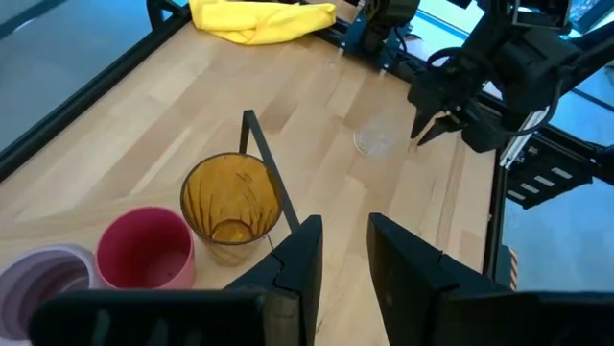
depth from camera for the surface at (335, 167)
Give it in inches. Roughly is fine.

It's 22 inches away.

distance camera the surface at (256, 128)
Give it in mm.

The surface at (256, 128) sits about 347 millimetres away.

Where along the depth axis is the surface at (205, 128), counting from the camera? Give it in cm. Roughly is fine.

Maybe 53 centimetres.

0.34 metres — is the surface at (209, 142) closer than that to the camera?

No.

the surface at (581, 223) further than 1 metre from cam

Yes.

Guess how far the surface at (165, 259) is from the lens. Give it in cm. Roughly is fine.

It's roughly 36 centimetres from the lens.

